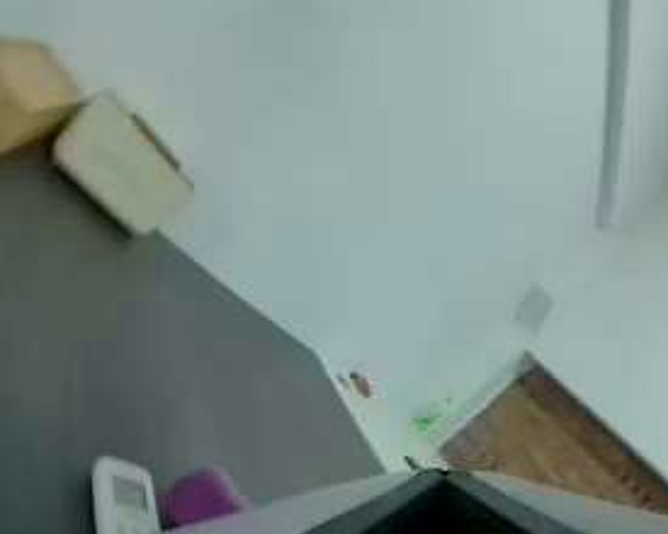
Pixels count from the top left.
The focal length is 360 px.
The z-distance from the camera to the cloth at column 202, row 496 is 11 inches.
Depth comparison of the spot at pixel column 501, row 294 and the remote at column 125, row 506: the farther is the spot at pixel column 501, row 294.
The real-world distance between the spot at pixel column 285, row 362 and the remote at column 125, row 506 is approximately 24 inches.
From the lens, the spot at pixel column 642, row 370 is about 50 inches away.
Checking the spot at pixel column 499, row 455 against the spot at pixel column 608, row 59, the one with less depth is the spot at pixel column 608, row 59.
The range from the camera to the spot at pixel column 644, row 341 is 52 inches.
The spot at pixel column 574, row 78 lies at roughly 37 inches from the camera.
